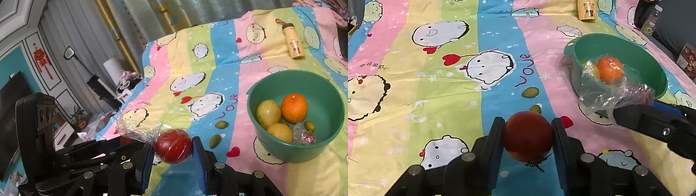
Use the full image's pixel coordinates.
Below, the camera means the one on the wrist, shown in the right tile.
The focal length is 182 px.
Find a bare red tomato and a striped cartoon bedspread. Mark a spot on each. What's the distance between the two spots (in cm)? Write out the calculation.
Bare red tomato: pixel (528, 134), depth ≈ 10.4 cm
Striped cartoon bedspread: pixel (435, 91), depth ≈ 29.7 cm
Difference across the image ≈ 17.1 cm
Depth difference = 29.7 - 10.4 = 19.3 cm
Total distance = √(difference across the image² + depth difference²) = √(17.1² + 19.3²) = 25.8 cm
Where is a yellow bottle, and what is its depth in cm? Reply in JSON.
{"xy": [585, 6], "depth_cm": 58.9}
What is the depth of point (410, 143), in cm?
21.4
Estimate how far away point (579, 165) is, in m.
0.08
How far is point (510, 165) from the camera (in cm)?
22.0
